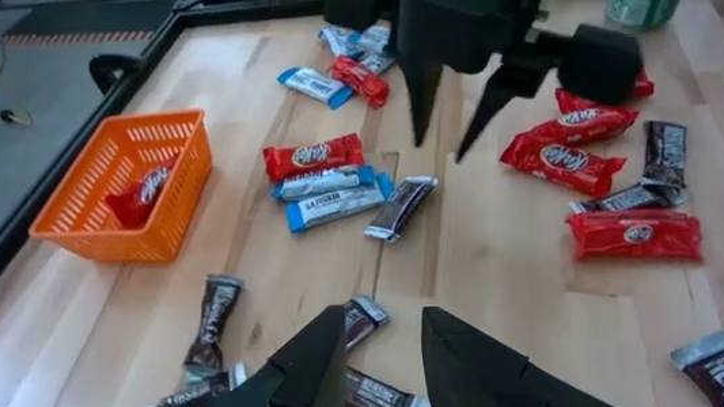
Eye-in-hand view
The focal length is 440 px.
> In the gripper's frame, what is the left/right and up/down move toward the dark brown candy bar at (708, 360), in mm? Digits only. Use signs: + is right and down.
[+200, +92]
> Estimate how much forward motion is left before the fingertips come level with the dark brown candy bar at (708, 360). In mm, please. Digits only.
119
